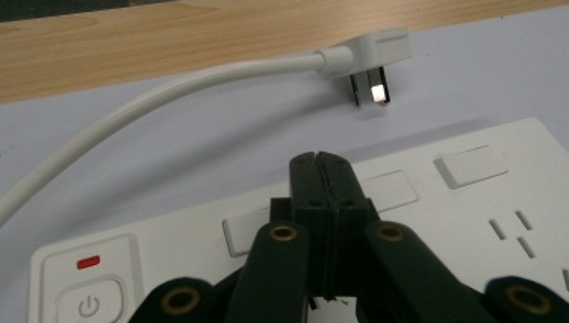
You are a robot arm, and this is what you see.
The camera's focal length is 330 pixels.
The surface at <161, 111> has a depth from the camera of 0.170 metres.
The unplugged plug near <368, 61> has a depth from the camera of 0.155 metres.
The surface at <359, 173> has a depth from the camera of 0.130 metres.
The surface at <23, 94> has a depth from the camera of 0.195 metres.
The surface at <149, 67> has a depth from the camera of 0.214 metres.
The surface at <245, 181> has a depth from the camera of 0.153 metres.
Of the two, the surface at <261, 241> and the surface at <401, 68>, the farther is the surface at <401, 68>.
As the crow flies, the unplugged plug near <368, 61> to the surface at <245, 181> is 0.081 metres.
